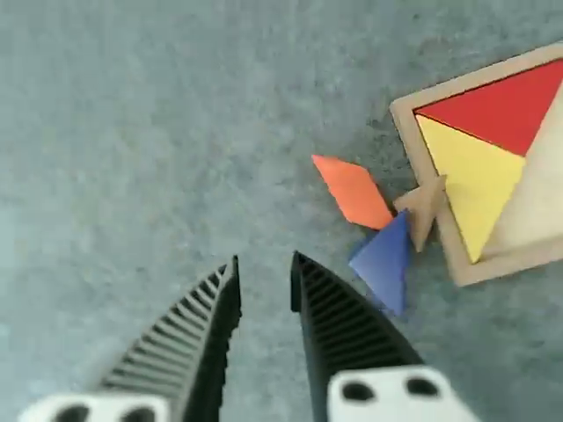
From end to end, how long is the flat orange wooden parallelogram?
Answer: 5.0 cm
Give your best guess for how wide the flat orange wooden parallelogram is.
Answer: 2.5 cm
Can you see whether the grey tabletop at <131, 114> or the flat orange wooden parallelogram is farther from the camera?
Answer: The grey tabletop
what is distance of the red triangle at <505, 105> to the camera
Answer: 23.9 cm
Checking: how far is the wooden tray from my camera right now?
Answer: 24.5 cm
